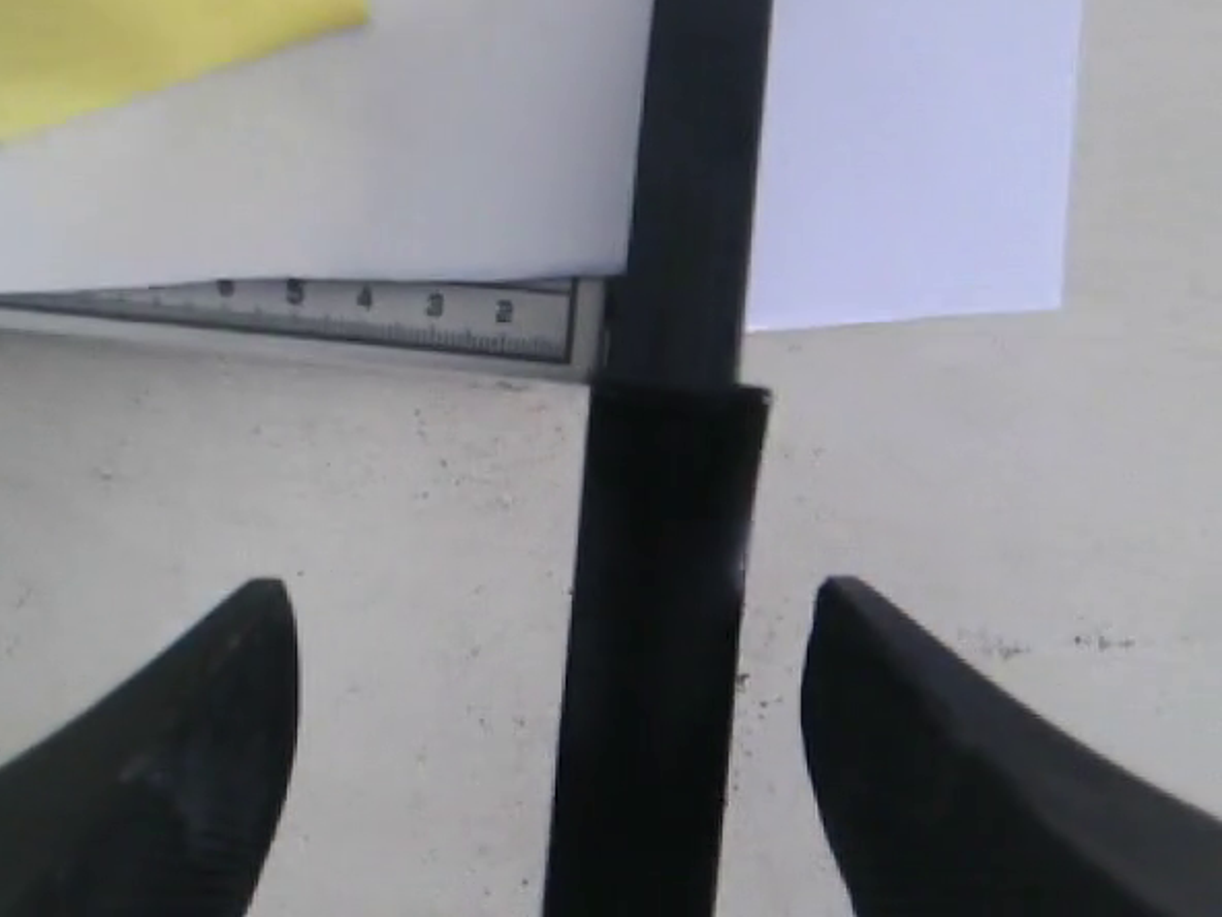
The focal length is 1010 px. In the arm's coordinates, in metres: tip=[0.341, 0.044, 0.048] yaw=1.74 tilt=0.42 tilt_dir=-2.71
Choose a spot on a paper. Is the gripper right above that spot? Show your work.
Paper: pixel (884, 219)
Spot straight below the gripper: (553, 649)
Gap right in the picture ~ 0.050 m
Gap up in the picture ~ 0.062 m
Picture right, in the arm's axes = (cos(yaw), sin(yaw)) = (cos(1.74), sin(1.74)) = (-0.168, 0.986)
Picture up, in the arm's axes = (-sin(yaw), cos(yaw)) = (-0.986, -0.168)
Move = gap right * picture right + gap up * picture up = 0.050 * (-0.168, 0.986) + 0.062 * (-0.986, -0.168) = (-0.070, 0.039) m
Goal = tip + move = (0.341, 0.044) + (-0.070, 0.039) = (0.271, 0.083) m
Distance to move = sqrt((-0.070)**2 + 0.039**2) = 0.080 m
Lined up (within 0.02 m)? 0.080 >= 0.02, so no
